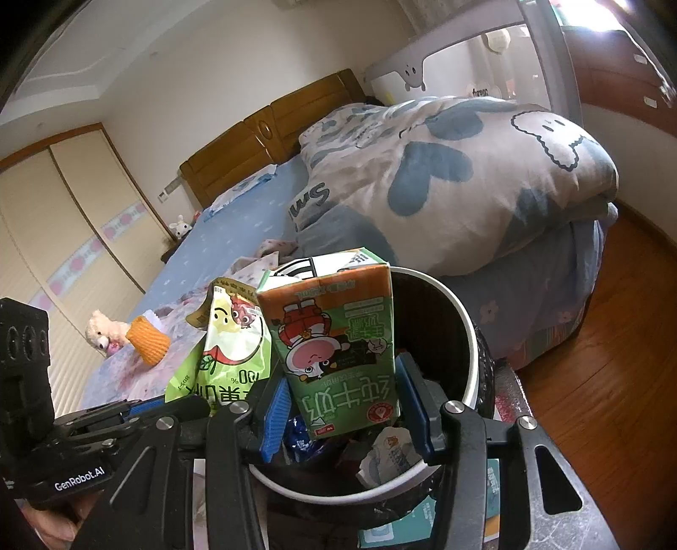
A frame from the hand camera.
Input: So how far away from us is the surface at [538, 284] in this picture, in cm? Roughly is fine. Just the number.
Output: 36
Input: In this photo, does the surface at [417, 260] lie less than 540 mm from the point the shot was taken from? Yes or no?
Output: Yes
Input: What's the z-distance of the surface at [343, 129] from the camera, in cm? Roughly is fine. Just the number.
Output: 134
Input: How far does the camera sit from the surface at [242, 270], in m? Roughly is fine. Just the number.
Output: 0.45
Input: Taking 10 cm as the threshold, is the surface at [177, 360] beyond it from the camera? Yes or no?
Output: Yes
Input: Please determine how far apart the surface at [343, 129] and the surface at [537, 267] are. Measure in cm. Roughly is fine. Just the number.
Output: 139
